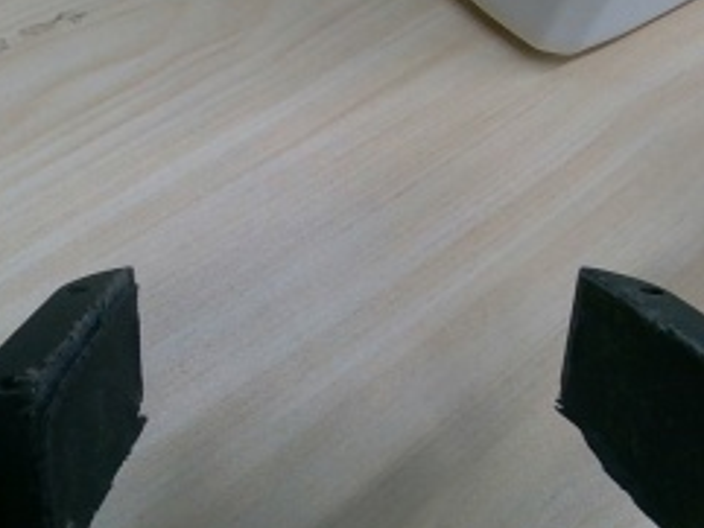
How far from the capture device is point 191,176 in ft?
0.50

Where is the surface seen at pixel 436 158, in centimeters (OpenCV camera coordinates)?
(2.1, -2.7, 16.5)

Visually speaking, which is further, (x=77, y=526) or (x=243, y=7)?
(x=243, y=7)

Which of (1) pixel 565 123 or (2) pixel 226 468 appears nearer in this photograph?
(2) pixel 226 468

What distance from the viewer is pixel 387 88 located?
175 mm

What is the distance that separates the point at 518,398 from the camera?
0.14m

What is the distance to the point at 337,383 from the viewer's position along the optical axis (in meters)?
0.13

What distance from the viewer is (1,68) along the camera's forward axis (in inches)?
6.34

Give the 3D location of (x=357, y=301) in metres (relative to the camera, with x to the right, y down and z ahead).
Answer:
(0.001, 0.008, 0.142)

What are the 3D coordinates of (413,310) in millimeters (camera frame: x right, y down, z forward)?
(13, 10, 142)

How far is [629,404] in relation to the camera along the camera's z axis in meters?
0.09

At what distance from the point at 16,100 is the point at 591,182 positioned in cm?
15.0

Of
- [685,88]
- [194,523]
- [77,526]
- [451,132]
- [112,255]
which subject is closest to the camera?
[77,526]

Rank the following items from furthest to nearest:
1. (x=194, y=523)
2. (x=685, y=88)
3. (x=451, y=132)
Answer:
1. (x=685, y=88)
2. (x=451, y=132)
3. (x=194, y=523)

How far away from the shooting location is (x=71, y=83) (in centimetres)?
16.2

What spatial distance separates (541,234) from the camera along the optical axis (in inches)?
6.21

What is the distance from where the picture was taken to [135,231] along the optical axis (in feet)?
0.47

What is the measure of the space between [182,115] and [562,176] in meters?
0.10

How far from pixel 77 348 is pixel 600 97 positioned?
0.530 feet

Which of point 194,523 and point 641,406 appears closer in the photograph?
point 641,406

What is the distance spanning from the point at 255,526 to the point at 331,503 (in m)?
0.01

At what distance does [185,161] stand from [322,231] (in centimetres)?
3.9
